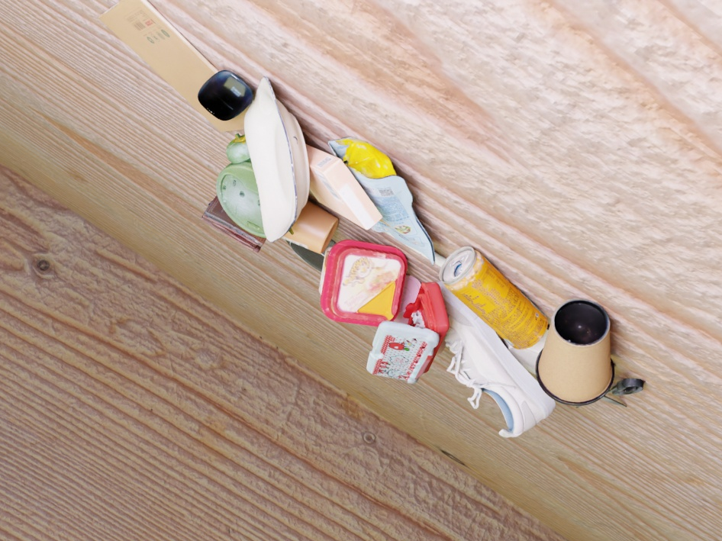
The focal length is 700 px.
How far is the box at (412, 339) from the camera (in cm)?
98.0
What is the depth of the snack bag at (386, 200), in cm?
81.6
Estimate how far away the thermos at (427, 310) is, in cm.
112.8
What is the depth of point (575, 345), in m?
0.77
